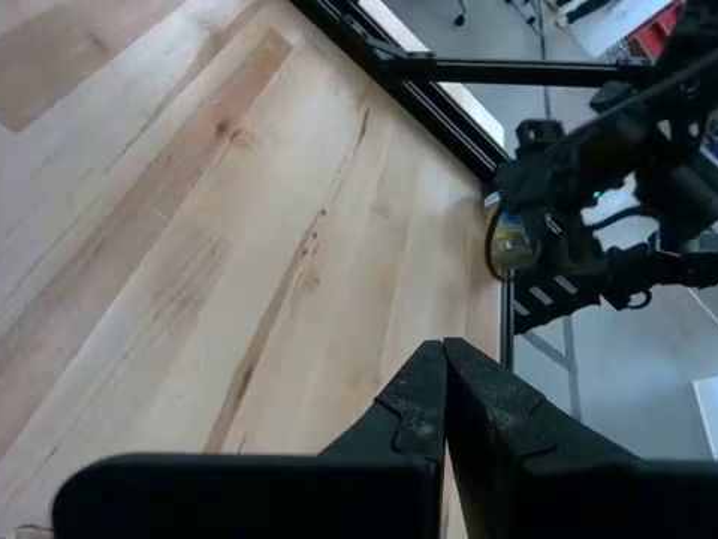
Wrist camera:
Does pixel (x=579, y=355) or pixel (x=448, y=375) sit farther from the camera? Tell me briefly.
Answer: Pixel (x=579, y=355) sits farther back.
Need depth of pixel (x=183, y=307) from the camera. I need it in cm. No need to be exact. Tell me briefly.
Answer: I'd estimate 29 cm.
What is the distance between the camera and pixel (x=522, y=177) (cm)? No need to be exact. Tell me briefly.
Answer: Pixel (x=522, y=177) sits about 48 cm away.
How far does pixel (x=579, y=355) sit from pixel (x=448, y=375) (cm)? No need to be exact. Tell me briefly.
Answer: I get 243 cm.
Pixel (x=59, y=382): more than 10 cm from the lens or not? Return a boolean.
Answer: true
